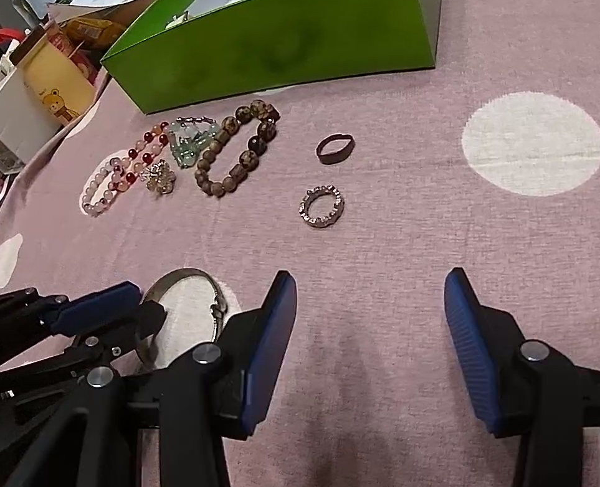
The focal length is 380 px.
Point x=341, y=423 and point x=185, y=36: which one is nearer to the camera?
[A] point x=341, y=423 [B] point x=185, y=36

A

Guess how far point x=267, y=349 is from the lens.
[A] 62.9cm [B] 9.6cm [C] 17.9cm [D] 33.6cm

B

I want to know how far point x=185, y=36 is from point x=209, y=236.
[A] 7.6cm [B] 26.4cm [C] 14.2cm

C

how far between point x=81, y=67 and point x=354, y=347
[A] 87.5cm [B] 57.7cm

B

